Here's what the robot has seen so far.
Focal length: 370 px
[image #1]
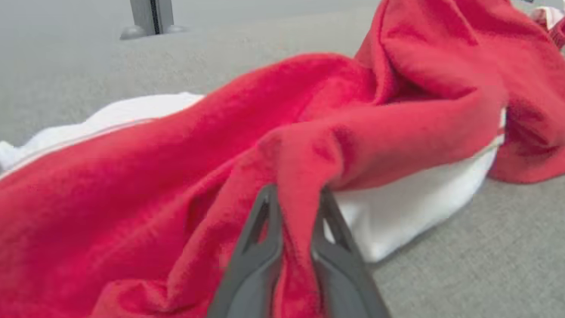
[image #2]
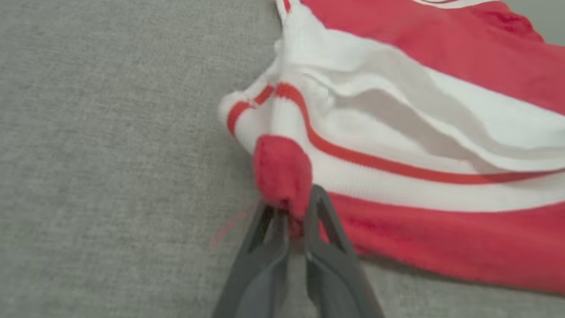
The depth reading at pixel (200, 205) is 114 millimeters.
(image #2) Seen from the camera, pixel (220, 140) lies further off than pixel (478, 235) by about 21 millimeters.
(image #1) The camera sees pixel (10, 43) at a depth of 546 millimeters.
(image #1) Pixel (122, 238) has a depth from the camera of 133 millimeters.
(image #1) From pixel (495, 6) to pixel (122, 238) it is 218 millimeters.
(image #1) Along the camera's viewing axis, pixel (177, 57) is 311 millimeters out.
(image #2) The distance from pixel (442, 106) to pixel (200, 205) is 95 millimeters.
